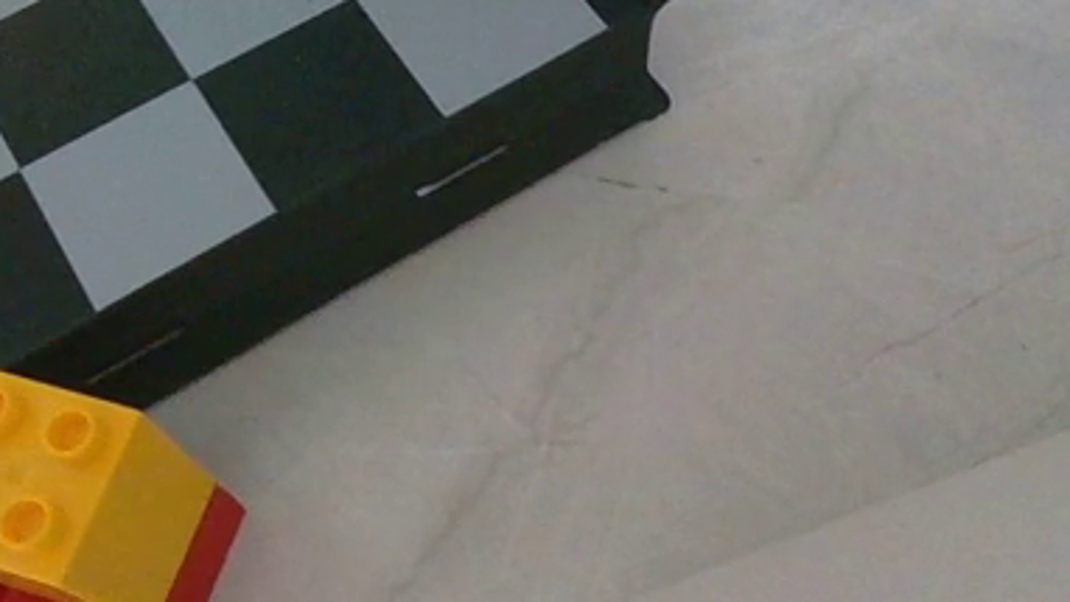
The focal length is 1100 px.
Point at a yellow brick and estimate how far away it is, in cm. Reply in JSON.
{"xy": [57, 494], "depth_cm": 18.0}
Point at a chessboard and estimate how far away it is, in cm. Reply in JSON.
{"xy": [127, 32], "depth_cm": 23.9}
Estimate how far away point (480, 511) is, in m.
0.237
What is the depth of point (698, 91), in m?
0.277
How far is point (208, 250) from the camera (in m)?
0.217
